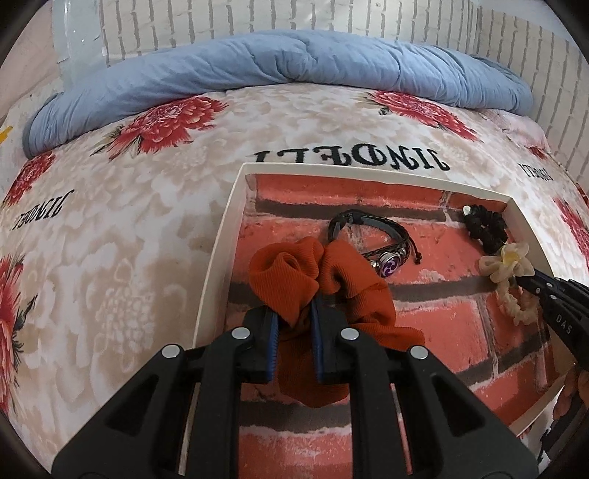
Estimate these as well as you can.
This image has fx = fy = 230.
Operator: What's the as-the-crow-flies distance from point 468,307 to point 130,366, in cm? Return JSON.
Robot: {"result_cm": 25.7}
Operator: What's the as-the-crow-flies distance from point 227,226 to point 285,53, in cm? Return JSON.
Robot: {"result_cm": 50.0}
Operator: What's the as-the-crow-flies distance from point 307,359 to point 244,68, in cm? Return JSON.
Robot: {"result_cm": 57.1}
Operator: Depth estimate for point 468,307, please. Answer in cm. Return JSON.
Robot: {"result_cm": 13.9}
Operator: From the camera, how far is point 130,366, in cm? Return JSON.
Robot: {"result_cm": 10.4}
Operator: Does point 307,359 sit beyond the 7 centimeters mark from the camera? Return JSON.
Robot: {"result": true}
